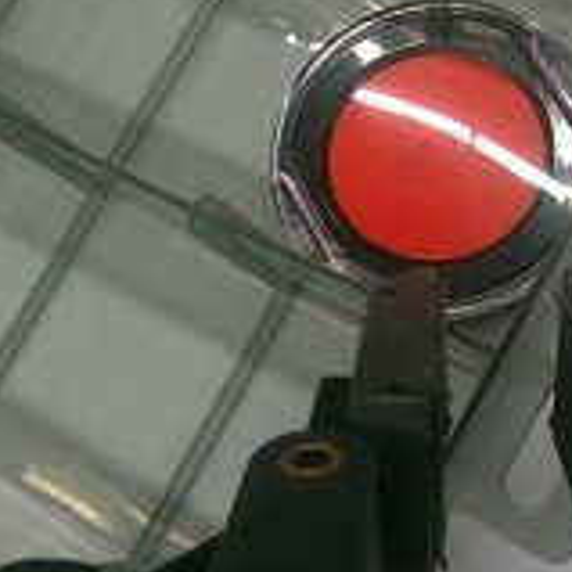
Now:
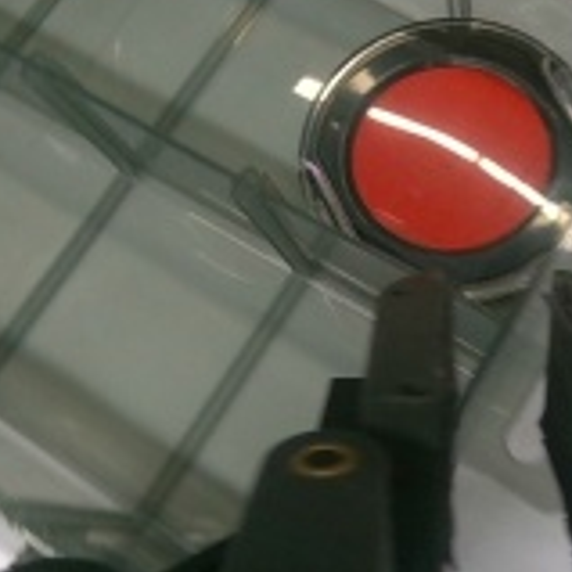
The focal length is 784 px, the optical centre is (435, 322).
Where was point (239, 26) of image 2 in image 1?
[200, 24]
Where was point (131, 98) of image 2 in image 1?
[93, 118]
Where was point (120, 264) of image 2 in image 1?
[95, 296]
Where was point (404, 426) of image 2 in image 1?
on the gripper
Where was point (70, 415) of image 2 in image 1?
[56, 461]
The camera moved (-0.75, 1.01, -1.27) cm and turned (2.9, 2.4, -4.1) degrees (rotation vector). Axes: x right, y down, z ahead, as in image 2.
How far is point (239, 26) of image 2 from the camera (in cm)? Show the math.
In image 1: (200, 24)
Lens distortion: small
Without the rotation = (200, 24) rotated by (-2.9, -2.4, 4.1) degrees = (189, 48)
Disparity in x = 189 - 239 = -50 px
Pixels from centre = 189 - 435 = -246 px
Depth = (focal length · move right - pixels from centre · move ahead) / disparity = (784 · (-0.75) - (-246) · (-1.27)) / (-50) = (-588 - 312.42) / (-50) = -900.42 / (-50) = 18.0 cm
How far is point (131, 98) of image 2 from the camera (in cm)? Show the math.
In image 1: (93, 118)
Lens distortion: small
Without the rotation = (93, 118) rotated by (-2.9, -2.4, 4.1) degrees = (72, 131)
Disparity in x = 72 - 131 = -59 px
Pixels from centre = 72 - 435 = -363 px
Depth = (focal length · move right - pixels from centre · move ahead) / disparity = (784 · (-0.75) - (-363) · (-1.27)) / (-59) = (-588 - 461.01) / (-59) = -1049.01 / (-59) = 17.8 cm
